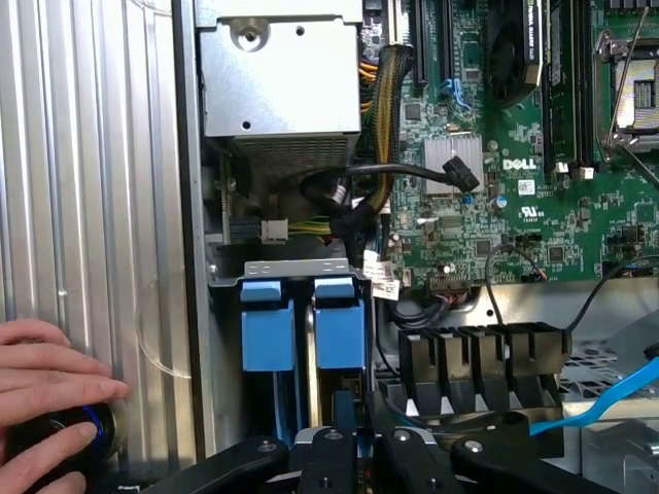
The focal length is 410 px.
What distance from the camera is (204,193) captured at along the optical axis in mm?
165

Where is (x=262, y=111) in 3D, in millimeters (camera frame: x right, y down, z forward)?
(-27, -56, 163)

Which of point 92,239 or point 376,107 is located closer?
point 376,107

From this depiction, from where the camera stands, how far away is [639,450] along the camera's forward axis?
19.4 cm

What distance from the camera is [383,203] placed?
0.241 m

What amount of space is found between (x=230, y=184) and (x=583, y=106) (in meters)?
0.287

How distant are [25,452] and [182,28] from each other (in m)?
0.260

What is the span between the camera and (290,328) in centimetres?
17.6

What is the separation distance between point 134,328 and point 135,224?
0.282 ft

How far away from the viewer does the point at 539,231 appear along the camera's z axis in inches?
12.54

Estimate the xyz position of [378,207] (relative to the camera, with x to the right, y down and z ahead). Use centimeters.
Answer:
(2.9, -2.6, 24.1)

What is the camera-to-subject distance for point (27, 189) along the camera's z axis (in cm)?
32.7

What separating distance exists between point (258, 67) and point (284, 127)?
2.6cm

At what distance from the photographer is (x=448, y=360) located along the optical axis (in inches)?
9.52

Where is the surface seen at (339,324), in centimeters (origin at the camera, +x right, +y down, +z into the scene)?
(0.5, 3.2, 17.6)

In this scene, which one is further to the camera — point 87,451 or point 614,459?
point 87,451

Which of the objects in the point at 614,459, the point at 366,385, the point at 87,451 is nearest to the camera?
the point at 366,385

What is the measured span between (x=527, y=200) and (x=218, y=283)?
0.256 metres

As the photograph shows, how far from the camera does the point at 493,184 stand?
315 mm

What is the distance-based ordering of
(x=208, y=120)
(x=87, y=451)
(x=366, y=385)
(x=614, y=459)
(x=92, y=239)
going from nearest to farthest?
1. (x=208, y=120)
2. (x=366, y=385)
3. (x=614, y=459)
4. (x=87, y=451)
5. (x=92, y=239)

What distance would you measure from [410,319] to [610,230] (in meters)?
0.179

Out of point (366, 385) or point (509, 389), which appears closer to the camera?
point (366, 385)

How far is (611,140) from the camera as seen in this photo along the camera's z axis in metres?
0.314
